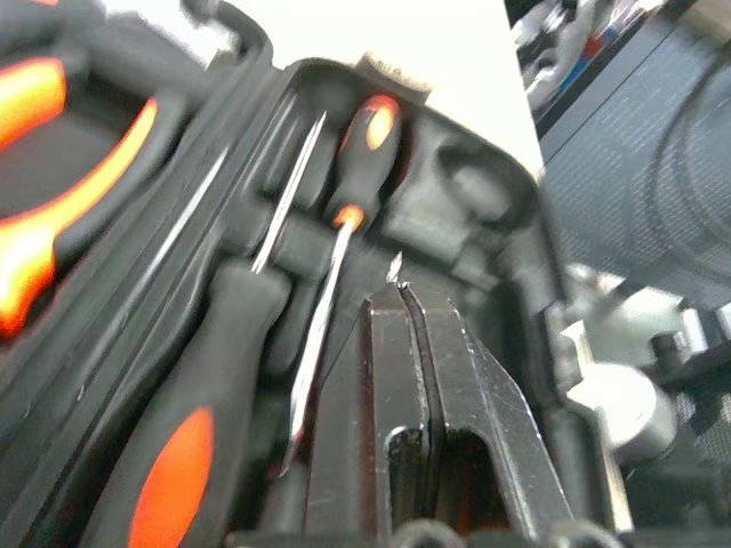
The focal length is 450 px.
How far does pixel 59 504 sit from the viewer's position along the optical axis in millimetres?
80

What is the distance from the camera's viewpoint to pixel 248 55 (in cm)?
19.1

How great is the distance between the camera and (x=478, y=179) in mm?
224

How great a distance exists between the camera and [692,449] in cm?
35.2

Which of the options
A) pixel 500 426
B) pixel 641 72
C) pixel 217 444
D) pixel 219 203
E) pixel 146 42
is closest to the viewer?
pixel 500 426

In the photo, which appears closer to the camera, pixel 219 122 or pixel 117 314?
pixel 117 314

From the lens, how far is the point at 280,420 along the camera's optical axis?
117mm

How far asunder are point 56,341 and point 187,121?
3.51 inches

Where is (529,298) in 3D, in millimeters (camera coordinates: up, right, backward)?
(-9, 66, -179)

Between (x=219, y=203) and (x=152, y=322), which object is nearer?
(x=152, y=322)

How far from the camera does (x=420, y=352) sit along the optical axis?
69 millimetres

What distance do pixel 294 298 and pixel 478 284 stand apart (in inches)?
3.43

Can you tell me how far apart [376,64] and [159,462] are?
0.239 meters

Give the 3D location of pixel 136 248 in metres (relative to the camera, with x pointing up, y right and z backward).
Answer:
(0.007, -0.057, -0.112)

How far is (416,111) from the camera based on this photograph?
0.225m

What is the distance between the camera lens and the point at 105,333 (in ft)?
0.319

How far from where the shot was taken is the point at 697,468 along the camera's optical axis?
32.8 centimetres

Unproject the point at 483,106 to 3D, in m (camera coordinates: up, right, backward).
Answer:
(0.119, 0.084, -0.315)

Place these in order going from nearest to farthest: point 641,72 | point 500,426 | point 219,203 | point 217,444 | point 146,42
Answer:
point 500,426
point 217,444
point 219,203
point 146,42
point 641,72

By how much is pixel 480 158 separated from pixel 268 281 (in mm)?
151

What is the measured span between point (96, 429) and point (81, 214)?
0.056 metres

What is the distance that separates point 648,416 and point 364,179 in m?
0.317

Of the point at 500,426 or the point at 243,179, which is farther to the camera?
the point at 243,179
